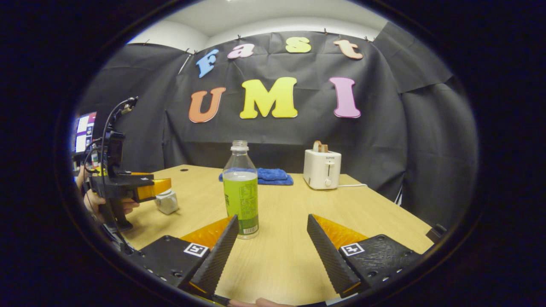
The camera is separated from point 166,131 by 97.4 cm.
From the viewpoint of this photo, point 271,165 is 81.6 cm away.
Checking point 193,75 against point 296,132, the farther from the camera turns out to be point 193,75.
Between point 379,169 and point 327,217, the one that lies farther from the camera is point 379,169.
